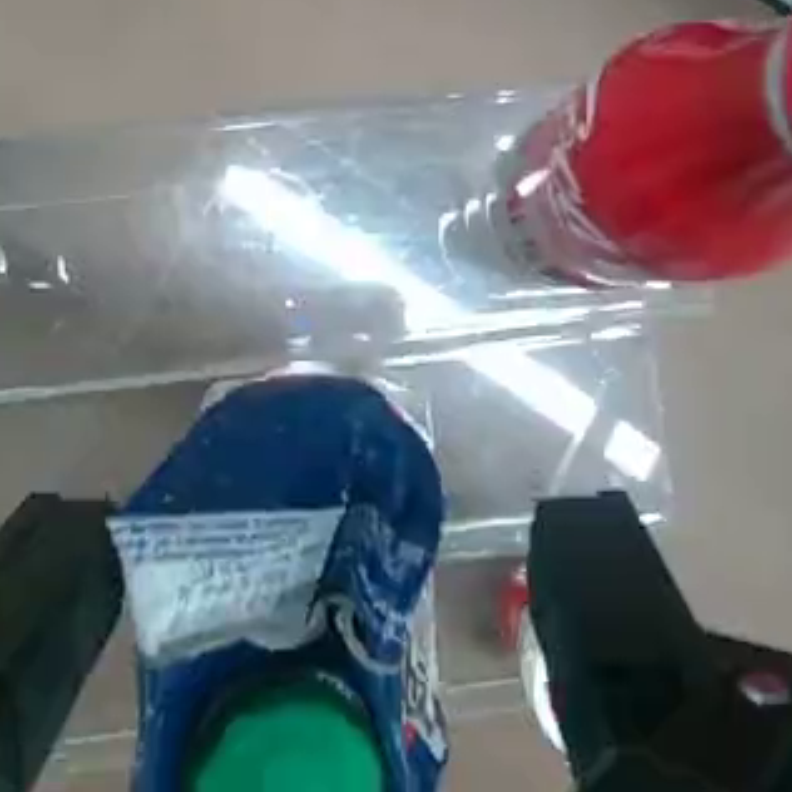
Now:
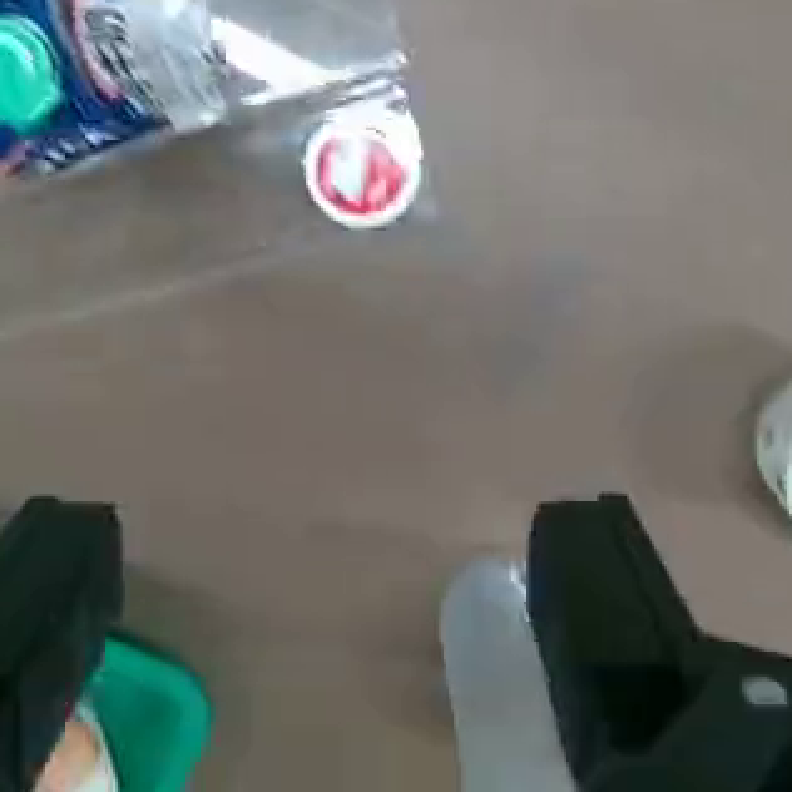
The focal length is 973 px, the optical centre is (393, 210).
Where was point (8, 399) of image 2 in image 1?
out of view
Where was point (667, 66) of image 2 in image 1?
out of view
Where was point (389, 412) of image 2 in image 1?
out of view
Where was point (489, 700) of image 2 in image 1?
out of view
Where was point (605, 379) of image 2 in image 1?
out of view
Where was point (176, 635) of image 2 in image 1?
out of view
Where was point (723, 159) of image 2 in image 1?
out of view
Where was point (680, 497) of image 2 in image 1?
out of view
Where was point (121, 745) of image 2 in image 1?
out of view
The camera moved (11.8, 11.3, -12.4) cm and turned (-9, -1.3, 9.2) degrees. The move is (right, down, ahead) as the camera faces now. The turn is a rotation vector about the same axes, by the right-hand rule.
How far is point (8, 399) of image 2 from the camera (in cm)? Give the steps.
Match in image 1: out of view, so can't triangulate
Estimated depth ~ 58.2 cm
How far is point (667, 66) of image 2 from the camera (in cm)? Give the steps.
Match in image 1: out of view, so can't triangulate
Estimated depth ~ 58.4 cm
